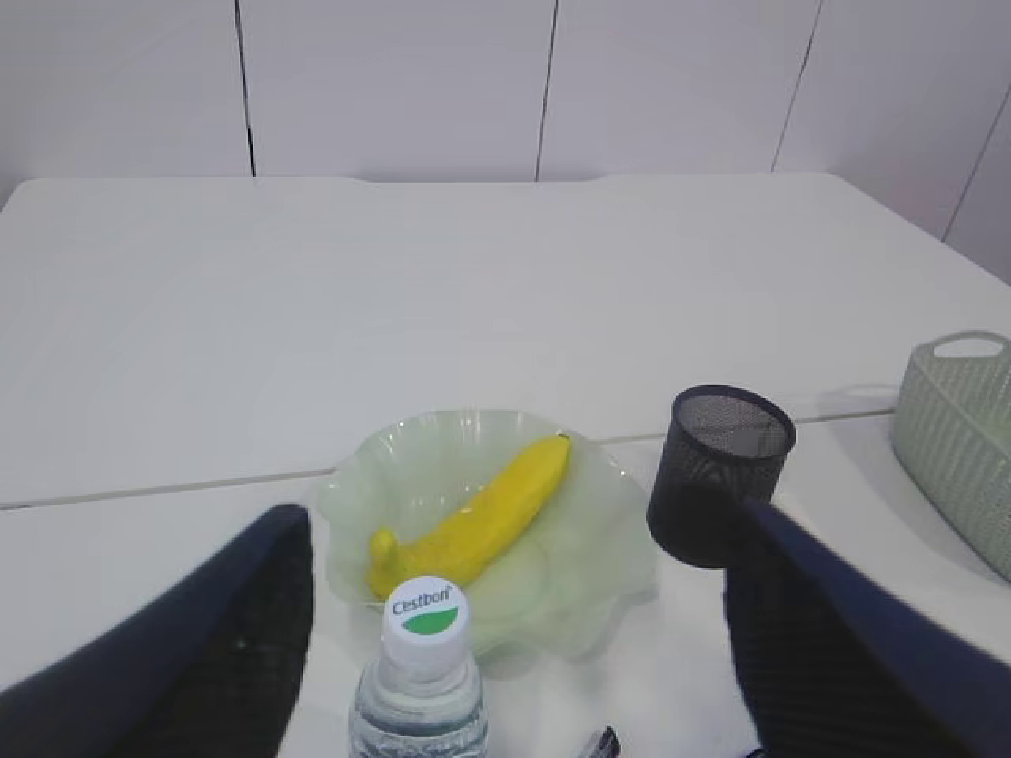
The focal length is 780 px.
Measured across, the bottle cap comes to 3.1cm.
